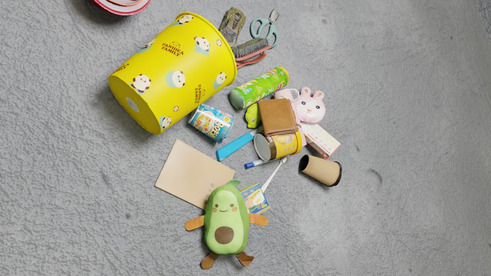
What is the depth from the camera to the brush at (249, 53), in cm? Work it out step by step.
Opposite edges: (234, 57), (270, 45)
Real size across the line of sight ≈ 12.2 cm
Size in pixels = √((270 - 234)² + (57 - 45)²) = 38 px
Focal length ≈ 350 px
Distance = focal length · real size / size in pixels = 350 · 12.2 / 38 = 112.4 cm
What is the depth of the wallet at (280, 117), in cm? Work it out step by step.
Opposite edges: (274, 99), (281, 134)
Real size across the line of sight ≈ 11.1 cm
Size in pixels = √((281 - 274)² + (134 - 99)²) = 36 px
Distance = focal length · real size / size in pixels = 350 · 11.1 / 36 = 107.9 cm
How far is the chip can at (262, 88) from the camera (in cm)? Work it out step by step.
Opposite edges: (230, 102), (288, 73)
Real size across the line of sight ≈ 21.0 cm
Size in pixels = √((288 - 230)² + (102 - 73)²) = 65 px
Distance = focal length · real size / size in pixels = 350 · 21.0 / 65 = 113.1 cm
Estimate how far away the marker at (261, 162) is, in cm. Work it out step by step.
Opposite edges: (245, 169), (275, 159)
Real size across the line of sight ≈ 10.1 cm
Size in pixels = √((275 - 245)² + (169 - 159)²) = 32 px
Distance = focal length · real size / size in pixels = 350 · 10.1 / 32 = 110.5 cm
